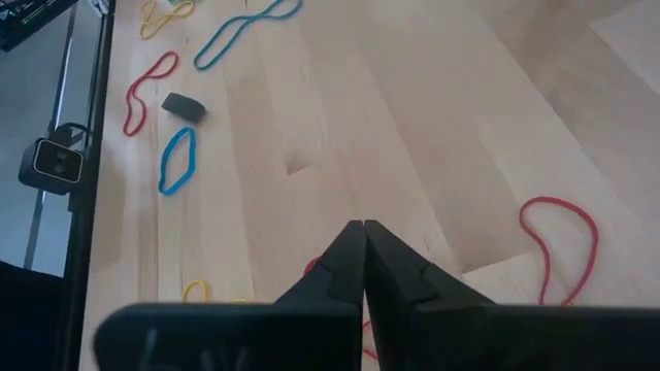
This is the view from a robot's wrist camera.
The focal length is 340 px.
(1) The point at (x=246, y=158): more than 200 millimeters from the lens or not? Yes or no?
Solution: yes
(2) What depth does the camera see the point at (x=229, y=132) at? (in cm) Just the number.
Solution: 31.9
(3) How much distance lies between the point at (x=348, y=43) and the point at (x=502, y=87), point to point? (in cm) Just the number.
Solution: 13.9
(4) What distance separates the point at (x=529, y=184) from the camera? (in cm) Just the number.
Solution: 19.8
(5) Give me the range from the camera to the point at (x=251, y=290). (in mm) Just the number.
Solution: 245
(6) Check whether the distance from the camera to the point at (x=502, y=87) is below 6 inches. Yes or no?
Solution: no
